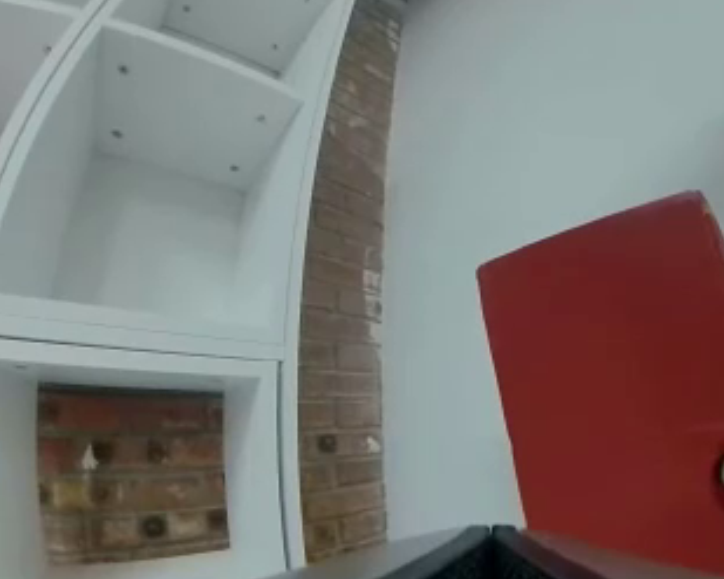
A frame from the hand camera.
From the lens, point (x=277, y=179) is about 48.3 centimeters away.
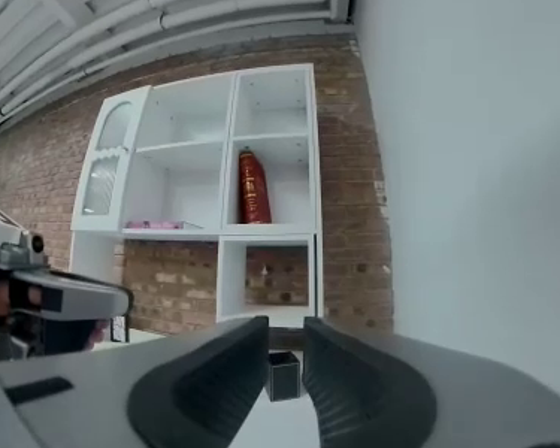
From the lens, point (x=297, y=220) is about 90.1 centimeters away.
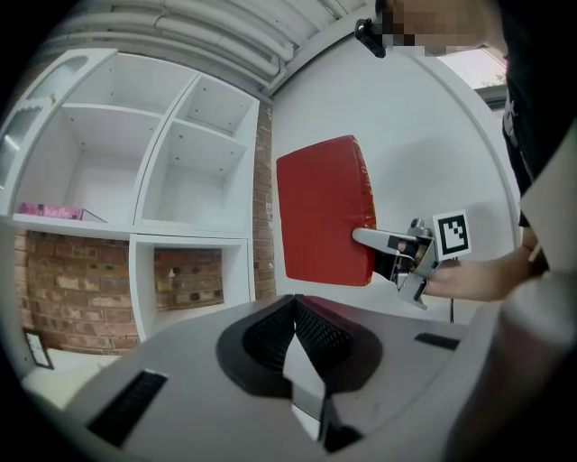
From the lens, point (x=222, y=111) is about 49.0 centimeters away.
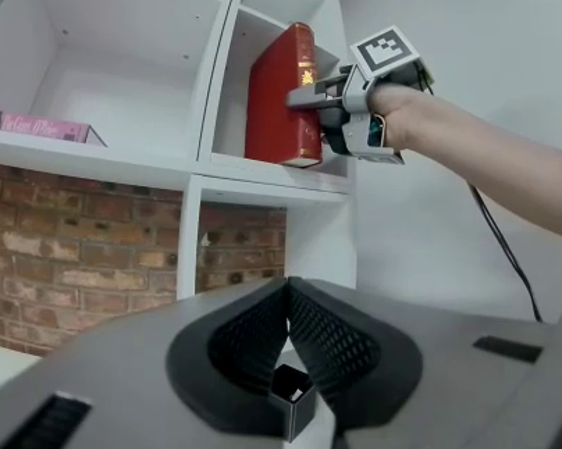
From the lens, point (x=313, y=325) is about 9.4 centimeters away.
